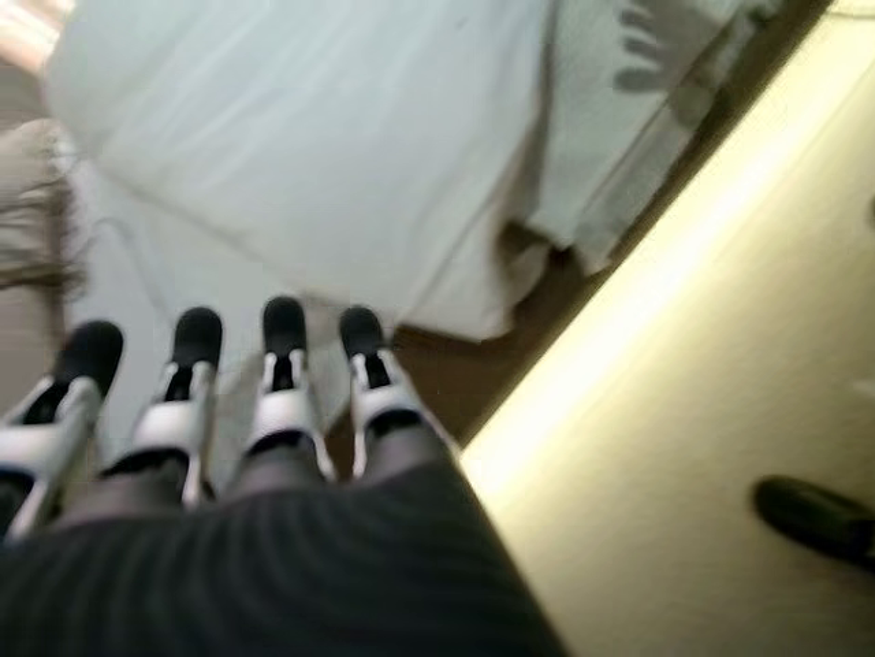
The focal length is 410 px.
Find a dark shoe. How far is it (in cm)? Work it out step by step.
Position in the image: (820, 518)
Edge pixels: (807, 546), (829, 489)
Span in the image = sqrt((829 - 807)^2 + (546 - 489)^2) = 61 px
True span: about 7.4 cm
Distance from the camera = focal length * true span / span in the image = 410 * 7.4 / 61 = 49.7 cm
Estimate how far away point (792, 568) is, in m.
0.485
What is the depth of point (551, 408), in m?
0.509
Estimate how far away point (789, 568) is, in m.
0.486
